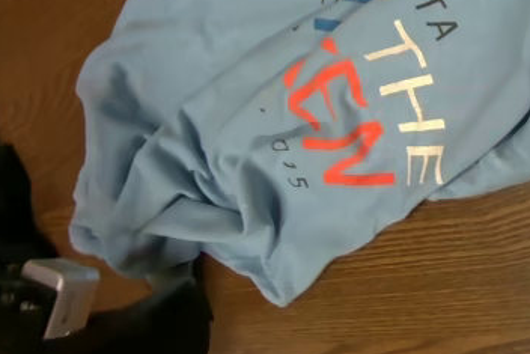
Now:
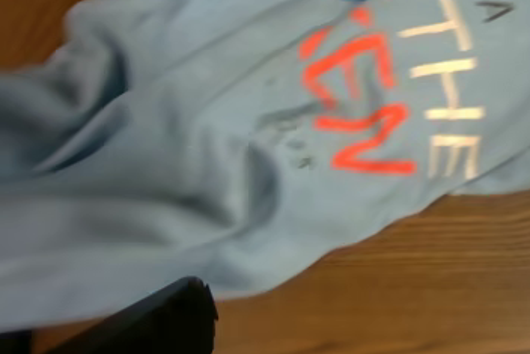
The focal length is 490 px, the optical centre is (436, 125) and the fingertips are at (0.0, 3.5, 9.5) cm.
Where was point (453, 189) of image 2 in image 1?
[429, 195]
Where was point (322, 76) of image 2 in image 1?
[305, 101]
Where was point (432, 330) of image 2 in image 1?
[430, 329]
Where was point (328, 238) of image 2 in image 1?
[330, 249]
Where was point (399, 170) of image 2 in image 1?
[382, 182]
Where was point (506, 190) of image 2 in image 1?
[476, 193]
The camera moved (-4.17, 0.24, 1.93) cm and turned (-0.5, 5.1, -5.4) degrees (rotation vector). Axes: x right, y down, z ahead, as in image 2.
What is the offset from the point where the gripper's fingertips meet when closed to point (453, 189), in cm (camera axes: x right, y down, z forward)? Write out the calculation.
Match in image 1: (429, 195)
Lens distortion: small
With the camera's turn undone = (429, 195) rotated by (0.5, -5.1, 5.4) degrees = (379, 188)
Disparity in x = 379 − 453 = -74 px
Pixels from centre = 379 − 436 = -57 px
Depth = (focal length × move right − pixels from centre × move ahead) / disparity = (490 × (-4.17) − (-57) × 1.93) / (-74) = (-2043.3 − (-110.01)) / (-74) = -1933.29 / (-74) = 26.1 cm
Right of the camera = (x − centre x) × depth / focal length = (453 − 436) × 26.1 / 490 = 0.9 cm
Down from the camera = (y − centre y) × depth / focal length = (189 − 125) × 26.1 / 490 = 3.4 cm
From the fingertips = (right, down, depth) − fingertips = (0.9, 3.4, 26.1) − (0.0, 3.5, 9.5) = (0.9, -0.1, 16.6) cm
Would the fingertips close on that exact spot? no
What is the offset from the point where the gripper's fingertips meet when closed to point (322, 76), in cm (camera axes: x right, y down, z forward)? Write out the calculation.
Match in image 1: (305, 101)
Lens distortion: small
With the camera's turn undone = (305, 101) rotated by (0.5, -5.1, 5.4) degrees = (260, 81)
Disparity in x = 260 − 322 = -62 px
Pixels from centre = 260 − 436 = -176 px
Depth = (focal length × move right − pixels from centre × move ahead) / disparity = (490 × (-4.17) − (-176) × 1.93) / (-62) = (-2043.3 − (-339.68)) / (-62) = -1703.62 / (-62) = 27.5 cm
Right of the camera = (x − centre x) × depth / focal length = (322 − 436) × 27.5 / 490 = -6.4 cm
Down from the camera = (y − centre y) × depth / focal length = (76 − 125) × 27.5 / 490 = -2.8 cm
From the fingertips = (right, down, depth) − fingertips = (-6.4, -2.8, 27.5) − (0.0, 3.5, 9.5) = (-6.4, -6.3, 18.0) cm
Would the fingertips close on that exact spot? no
